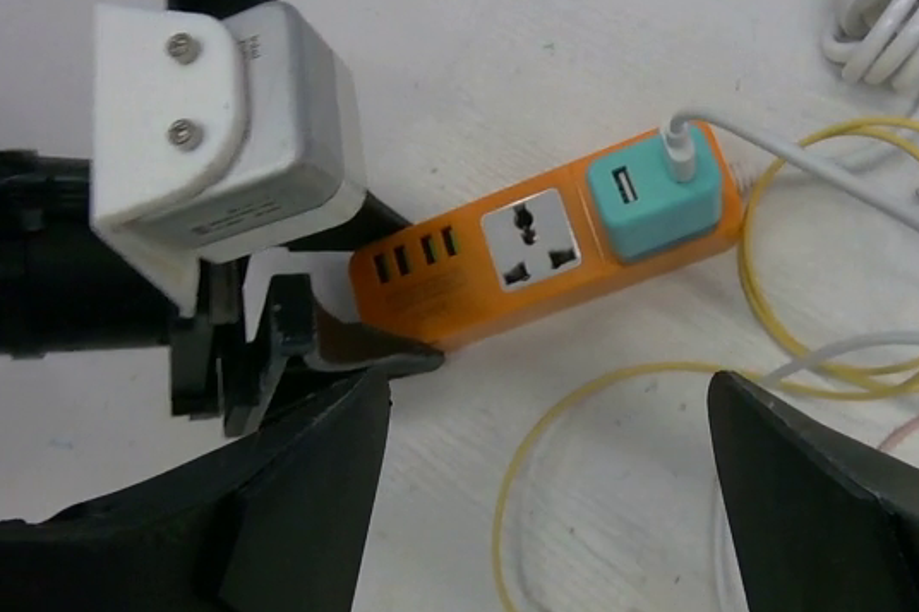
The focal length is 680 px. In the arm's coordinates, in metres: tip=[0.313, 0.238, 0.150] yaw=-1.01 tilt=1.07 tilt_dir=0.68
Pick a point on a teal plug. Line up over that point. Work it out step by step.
Teal plug: at (652, 198)
Spot straight below the gripper: (621, 407)
Offset right in the image ≈ 0.020 m
Offset up in the image ≈ 0.063 m
Image right, in the arm's axes = (cos(yaw), sin(yaw)) = (cos(-1.01), sin(-1.01)) = (0.532, -0.847)
Image up, in the arm's axes = (-sin(yaw), cos(yaw)) = (0.847, 0.532)
Move = offset right × image right + offset up × image up = 0.020 × (0.532, -0.847) + 0.063 × (0.847, 0.532) = (0.064, 0.017) m
New position = tip + move = (0.313, 0.238) + (0.064, 0.017) = (0.377, 0.255) m
Distance to move = √(0.064² + 0.017²) = 0.066 m
Lined up already (within 0.02 m)? 0.066 ≥ 0.02, so no
